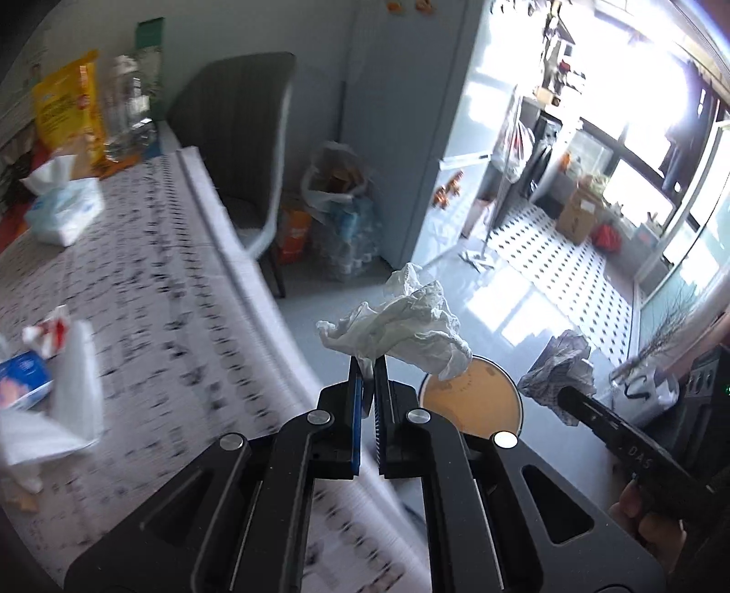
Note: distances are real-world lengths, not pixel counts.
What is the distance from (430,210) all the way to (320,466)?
41.15 inches

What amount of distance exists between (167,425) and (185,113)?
3.005ft

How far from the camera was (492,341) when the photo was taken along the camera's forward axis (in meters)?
1.117

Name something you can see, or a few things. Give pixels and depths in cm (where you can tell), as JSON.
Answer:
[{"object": "patterned table", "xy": [151, 292], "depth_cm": 18.8}, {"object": "paper ball", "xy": [559, 370], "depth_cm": 18.2}, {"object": "bin", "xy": [474, 402], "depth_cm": 62.5}, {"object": "crumpled white tissue", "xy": [402, 326], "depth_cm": 11.1}, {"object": "tissue box", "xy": [63, 210]}, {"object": "yellow bag", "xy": [68, 109]}]

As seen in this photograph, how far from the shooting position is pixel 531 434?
83.0 centimetres

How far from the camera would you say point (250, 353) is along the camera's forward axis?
0.173 metres

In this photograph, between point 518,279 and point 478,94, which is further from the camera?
point 518,279

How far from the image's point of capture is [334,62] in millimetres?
834

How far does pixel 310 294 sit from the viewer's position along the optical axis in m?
1.135

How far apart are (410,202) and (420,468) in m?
1.060

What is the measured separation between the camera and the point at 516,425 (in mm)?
473

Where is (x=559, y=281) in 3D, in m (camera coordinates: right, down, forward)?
(1.258, -0.071, 1.497)

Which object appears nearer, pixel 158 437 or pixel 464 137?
pixel 158 437

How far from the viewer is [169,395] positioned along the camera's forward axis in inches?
5.54

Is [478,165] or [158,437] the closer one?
[158,437]

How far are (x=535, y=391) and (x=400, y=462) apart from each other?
199 millimetres

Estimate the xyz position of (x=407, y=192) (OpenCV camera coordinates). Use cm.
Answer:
(16.5, -38.4, 102.0)

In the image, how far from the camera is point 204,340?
0.564ft
